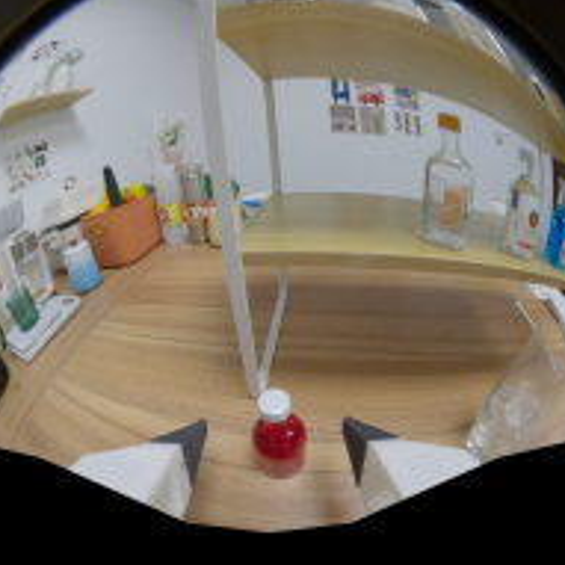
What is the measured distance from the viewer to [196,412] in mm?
225

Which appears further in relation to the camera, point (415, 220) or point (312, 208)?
point (312, 208)

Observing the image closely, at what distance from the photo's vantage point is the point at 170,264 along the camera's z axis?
0.539m

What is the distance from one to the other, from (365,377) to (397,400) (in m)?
0.046

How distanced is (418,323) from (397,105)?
74.37 inches

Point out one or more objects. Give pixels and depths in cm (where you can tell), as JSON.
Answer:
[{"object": "brown cap", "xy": [448, 122], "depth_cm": 11.9}, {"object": "clear empty glass", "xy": [507, 412]}, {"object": "white cap", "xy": [273, 403], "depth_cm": 13.0}, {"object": "two-level wooden shelf", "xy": [383, 241], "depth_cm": 16.6}, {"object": "tray", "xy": [48, 320], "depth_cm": 33.0}, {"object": "wooden table", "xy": [383, 338], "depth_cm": 30.7}]

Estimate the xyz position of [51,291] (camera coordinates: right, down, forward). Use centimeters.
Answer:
(-56.5, 0.9, 44.2)

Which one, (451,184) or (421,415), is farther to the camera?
(421,415)

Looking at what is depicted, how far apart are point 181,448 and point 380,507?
8.2cm

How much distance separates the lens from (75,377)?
251mm

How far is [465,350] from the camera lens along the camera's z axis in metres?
0.269

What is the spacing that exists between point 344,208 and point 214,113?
16.4 centimetres

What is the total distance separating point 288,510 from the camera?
0.139 meters

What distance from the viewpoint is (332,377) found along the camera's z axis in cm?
26.1

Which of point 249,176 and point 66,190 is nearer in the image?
point 66,190

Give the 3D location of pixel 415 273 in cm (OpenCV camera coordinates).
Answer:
(25.6, -2.1, 45.1)

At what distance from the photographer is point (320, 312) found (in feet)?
1.193

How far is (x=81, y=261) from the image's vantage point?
0.429m
